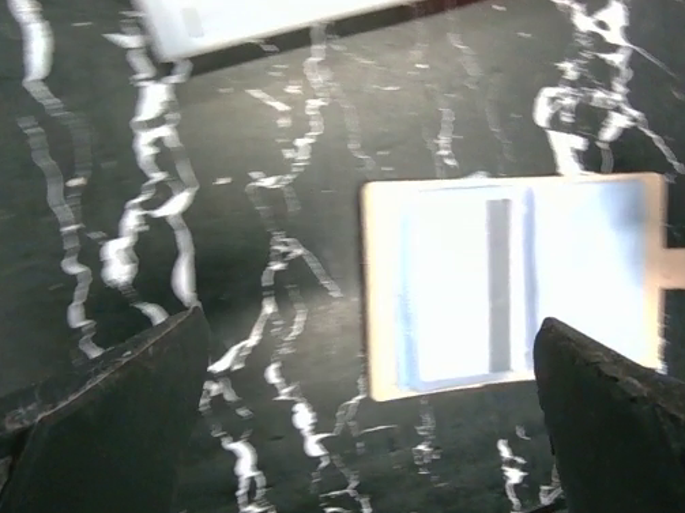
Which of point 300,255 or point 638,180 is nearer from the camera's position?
point 300,255

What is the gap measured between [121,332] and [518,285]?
188 mm

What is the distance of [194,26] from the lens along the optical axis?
0.223m

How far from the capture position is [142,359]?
0.363 ft

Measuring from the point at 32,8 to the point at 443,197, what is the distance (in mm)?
193

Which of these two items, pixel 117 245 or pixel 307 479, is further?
pixel 307 479

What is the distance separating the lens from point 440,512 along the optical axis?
30.3cm

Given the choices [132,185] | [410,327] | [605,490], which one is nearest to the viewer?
[605,490]

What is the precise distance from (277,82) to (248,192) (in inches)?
2.00

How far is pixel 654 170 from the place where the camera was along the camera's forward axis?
30.1 centimetres

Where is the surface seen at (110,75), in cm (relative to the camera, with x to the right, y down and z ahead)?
(-9.8, -7.7, 25.4)

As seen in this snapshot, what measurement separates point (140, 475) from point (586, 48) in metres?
0.279

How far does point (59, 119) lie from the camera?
253mm

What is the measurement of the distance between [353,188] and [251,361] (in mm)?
94

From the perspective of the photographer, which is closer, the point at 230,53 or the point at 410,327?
the point at 230,53

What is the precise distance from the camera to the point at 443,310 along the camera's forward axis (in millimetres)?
286

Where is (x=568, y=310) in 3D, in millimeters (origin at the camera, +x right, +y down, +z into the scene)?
(117, 28, 297)

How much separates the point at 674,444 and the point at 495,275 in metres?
0.215

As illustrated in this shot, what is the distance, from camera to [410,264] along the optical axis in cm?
28.2

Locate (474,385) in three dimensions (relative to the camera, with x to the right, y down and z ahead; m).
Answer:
(0.067, 0.066, 0.296)

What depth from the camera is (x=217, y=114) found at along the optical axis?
26.3 cm

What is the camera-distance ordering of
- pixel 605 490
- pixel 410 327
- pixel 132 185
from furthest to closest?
pixel 410 327, pixel 132 185, pixel 605 490

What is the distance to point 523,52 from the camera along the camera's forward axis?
0.282 meters
